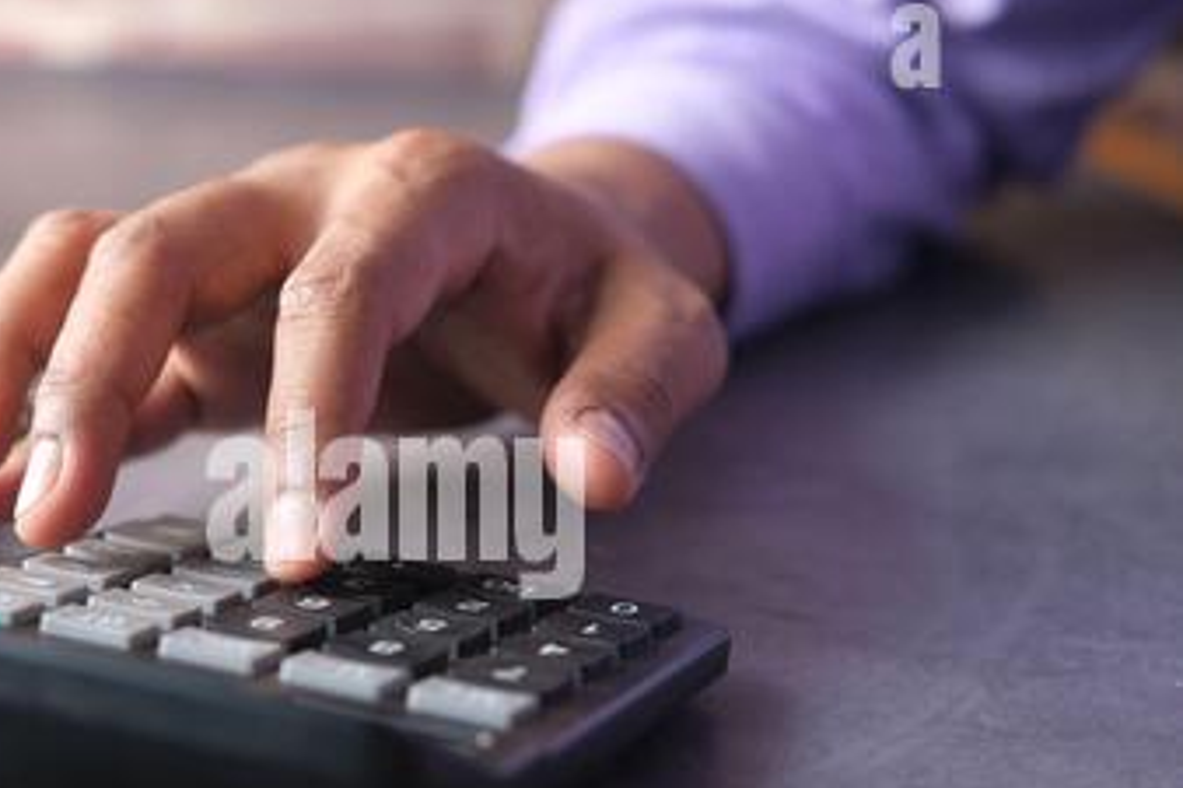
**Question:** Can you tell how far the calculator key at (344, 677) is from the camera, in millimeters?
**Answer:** Approx. 379 millimeters.

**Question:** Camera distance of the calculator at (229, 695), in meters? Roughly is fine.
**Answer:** Approx. 0.35 meters.

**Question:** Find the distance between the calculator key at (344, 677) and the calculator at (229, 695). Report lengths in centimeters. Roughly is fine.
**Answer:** Approx. 3 centimeters.

